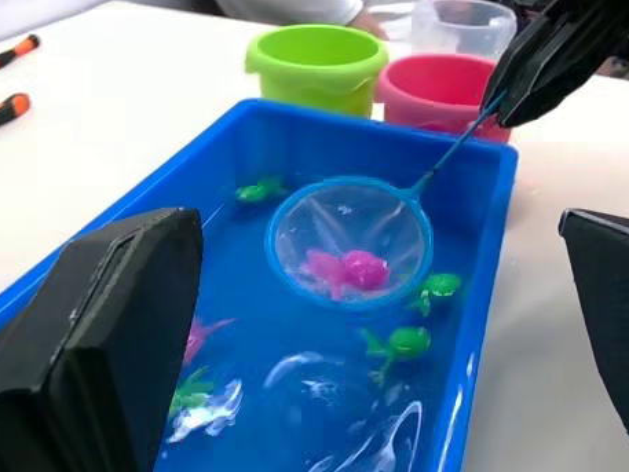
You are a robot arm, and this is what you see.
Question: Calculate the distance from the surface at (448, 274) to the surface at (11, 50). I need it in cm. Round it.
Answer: I'd say 60 centimetres.

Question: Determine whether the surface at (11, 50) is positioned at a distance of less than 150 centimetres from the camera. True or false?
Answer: True.

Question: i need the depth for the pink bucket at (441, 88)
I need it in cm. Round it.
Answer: 43 centimetres from the camera.

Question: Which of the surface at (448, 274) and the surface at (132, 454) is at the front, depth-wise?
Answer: Pretty sure it's the surface at (132, 454).

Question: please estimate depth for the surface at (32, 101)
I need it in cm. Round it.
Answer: Approximately 56 centimetres.

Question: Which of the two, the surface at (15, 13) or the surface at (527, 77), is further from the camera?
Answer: The surface at (15, 13), it's more distant.

